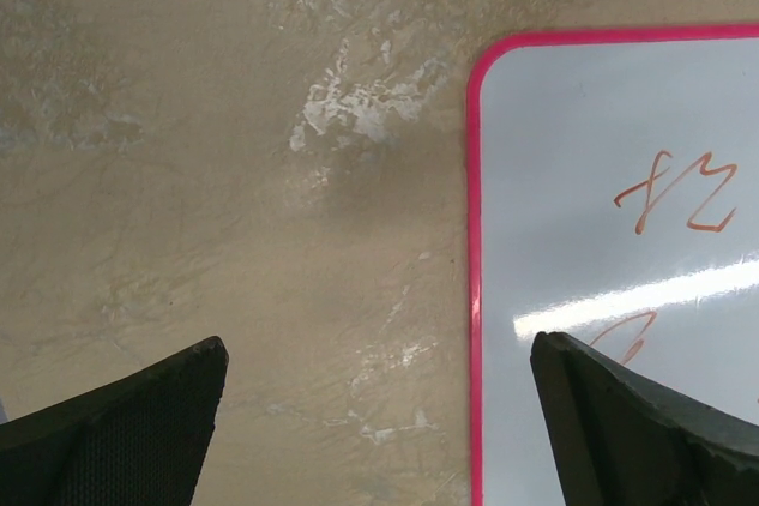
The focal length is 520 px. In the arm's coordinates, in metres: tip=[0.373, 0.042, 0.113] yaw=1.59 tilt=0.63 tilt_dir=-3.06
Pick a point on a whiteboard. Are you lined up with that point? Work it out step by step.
Whiteboard: at (692, 155)
Where the gripper would land if lowered straight down: (406, 264)
Gap right in the image ≈ 0.127 m
Gap up in the image ≈ 0.053 m
Image right, in the arm's axes = (cos(yaw), sin(yaw)) = (cos(1.59), sin(1.59)) = (-0.019, 1.000)
Image up, in the arm's axes = (-sin(yaw), cos(yaw)) = (-1.000, -0.019)
Move = gap right · image right + gap up · image up = 0.127 · (-0.019, 1.000) + 0.053 · (-1.000, -0.019) = (-0.055, 0.126) m
New position = tip + move = (0.373, 0.042) + (-0.055, 0.126) = (0.318, 0.168) m
Distance to move = √((-0.055)² + 0.126²) = 0.137 m
Lined up (within 0.02 m)? 0.137 ≥ 0.02, so no
